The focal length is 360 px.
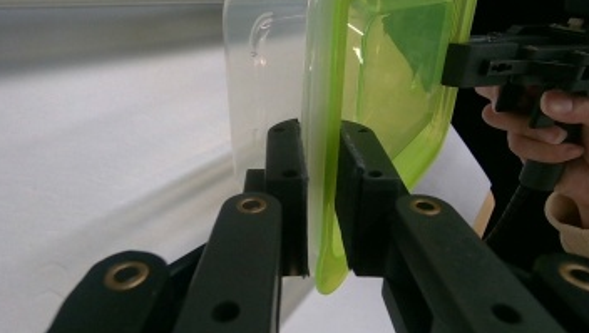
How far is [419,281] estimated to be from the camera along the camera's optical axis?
63mm

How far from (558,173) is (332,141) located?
0.240m

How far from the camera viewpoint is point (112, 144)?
18.4 centimetres

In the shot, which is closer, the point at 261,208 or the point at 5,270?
the point at 261,208

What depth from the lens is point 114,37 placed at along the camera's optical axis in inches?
8.43

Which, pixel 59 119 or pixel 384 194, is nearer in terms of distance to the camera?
pixel 384 194

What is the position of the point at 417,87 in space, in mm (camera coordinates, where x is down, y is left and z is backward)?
(-43, -67, -198)

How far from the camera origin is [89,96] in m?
0.188

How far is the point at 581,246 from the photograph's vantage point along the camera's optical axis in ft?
0.956

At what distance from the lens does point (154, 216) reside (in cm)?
18.1

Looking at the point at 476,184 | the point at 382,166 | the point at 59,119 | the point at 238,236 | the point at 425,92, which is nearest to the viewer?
the point at 238,236

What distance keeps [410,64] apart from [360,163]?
124 mm

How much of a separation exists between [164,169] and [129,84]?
0.181 ft

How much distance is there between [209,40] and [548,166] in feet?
0.851

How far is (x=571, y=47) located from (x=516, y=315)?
0.208 m

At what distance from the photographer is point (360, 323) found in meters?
0.235

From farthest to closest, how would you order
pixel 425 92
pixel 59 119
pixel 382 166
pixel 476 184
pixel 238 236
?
pixel 476 184, pixel 425 92, pixel 59 119, pixel 382 166, pixel 238 236

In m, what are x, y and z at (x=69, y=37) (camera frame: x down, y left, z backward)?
(-0.070, 0.123, -0.195)

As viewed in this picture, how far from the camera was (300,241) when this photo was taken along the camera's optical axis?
82mm

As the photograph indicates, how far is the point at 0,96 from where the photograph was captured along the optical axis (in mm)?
162

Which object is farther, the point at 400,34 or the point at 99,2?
the point at 99,2

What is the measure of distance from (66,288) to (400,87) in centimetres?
18.0

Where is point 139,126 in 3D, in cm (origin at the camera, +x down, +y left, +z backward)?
(-2.2, 8.5, -19.8)
